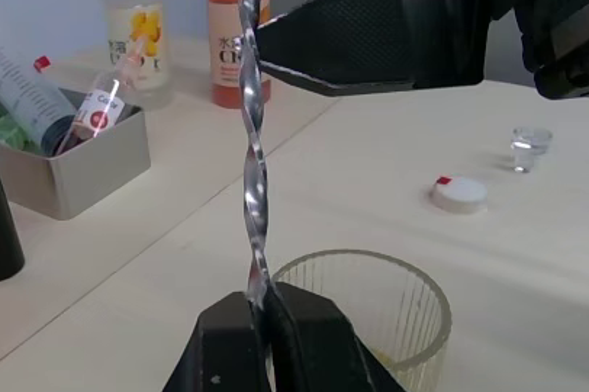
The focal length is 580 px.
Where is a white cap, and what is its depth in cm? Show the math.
Location: (459, 195)
Edge pixels: (431, 194), (486, 194)
Apparent span = 486 - 431 = 55 px
Actual span ≈ 3.8 cm
Distance = focal length × actual span / apparent span = 580 × 3.8 / 55 = 40.1 cm
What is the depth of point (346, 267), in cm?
24.2
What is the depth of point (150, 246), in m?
0.414
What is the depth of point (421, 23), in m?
0.161
